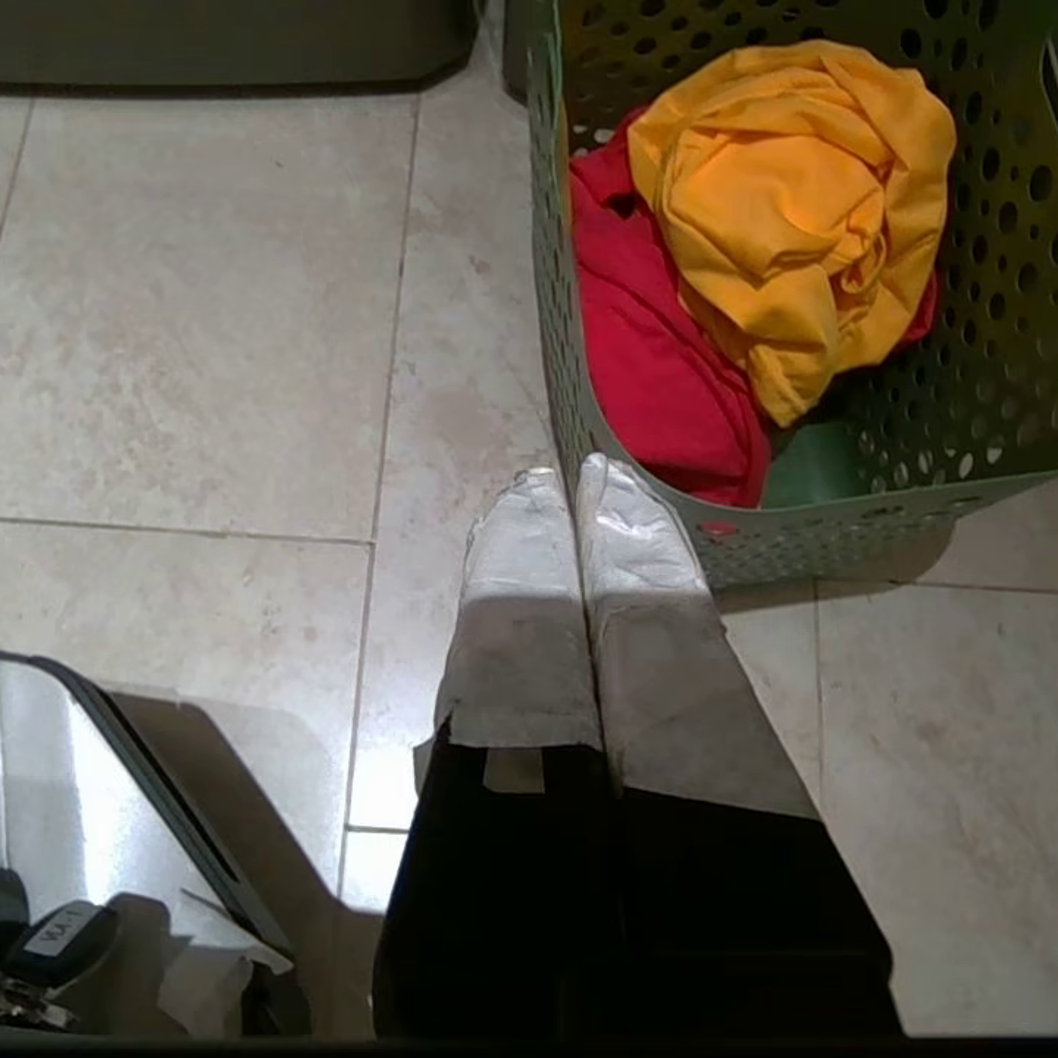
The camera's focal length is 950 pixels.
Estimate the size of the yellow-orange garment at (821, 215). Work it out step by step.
True size ≈ 21.8 cm
Edge pixels: (713, 62), (903, 331)
Size in the image = √((903 − 713)² + (331 − 62)²) = 329 px
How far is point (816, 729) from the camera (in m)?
0.691
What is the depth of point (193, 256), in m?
0.787
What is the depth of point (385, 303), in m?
0.779
